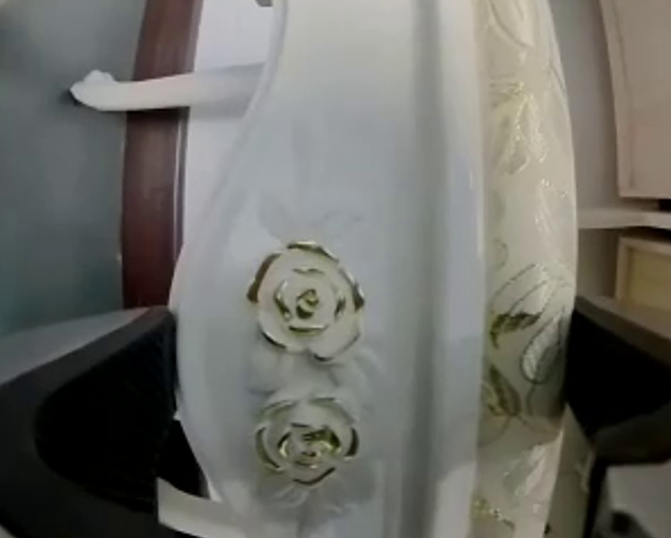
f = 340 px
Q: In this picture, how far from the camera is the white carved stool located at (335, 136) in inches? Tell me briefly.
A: 3.1 in.
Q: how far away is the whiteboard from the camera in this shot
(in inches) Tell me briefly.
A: No whiteboard in view, so I can't say.
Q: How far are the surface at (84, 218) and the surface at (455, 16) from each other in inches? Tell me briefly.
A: I'd say 18.7 in.
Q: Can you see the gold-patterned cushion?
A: yes
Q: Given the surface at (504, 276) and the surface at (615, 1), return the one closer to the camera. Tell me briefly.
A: It's the surface at (504, 276).
